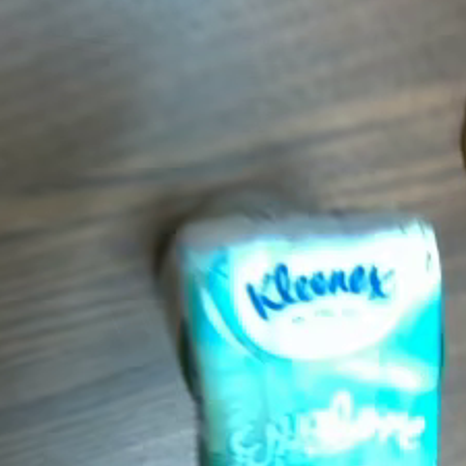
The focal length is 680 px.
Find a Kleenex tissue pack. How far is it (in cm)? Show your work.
Pixel: (305, 293)
Opposite edges: (198, 399), (439, 360)
Size in pixels = sqrt((439 - 198)**2 + (399 - 360)**2) = 244 px
Real size ~ 5.1 cm
Depth = focal length * real size / size in pixels = 680 * 5.1 / 244 = 14.2 cm
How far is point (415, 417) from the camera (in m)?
0.144
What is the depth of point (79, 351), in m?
0.240
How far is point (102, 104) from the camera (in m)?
0.218
